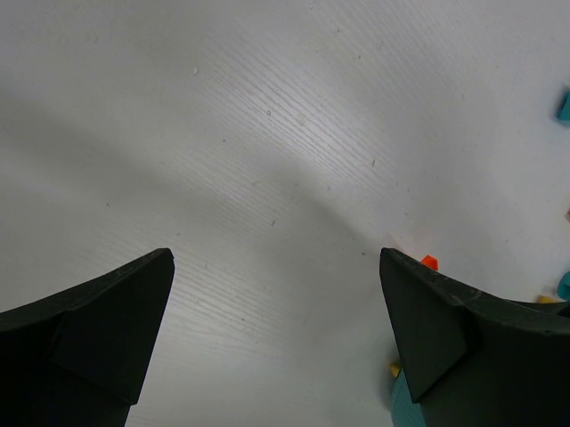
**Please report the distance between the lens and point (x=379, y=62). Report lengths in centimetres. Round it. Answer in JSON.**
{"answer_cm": 24}

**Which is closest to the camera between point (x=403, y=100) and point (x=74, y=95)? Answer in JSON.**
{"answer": "point (x=74, y=95)"}

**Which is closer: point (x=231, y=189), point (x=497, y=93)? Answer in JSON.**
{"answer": "point (x=231, y=189)"}

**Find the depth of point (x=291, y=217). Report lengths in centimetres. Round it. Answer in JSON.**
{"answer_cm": 25}

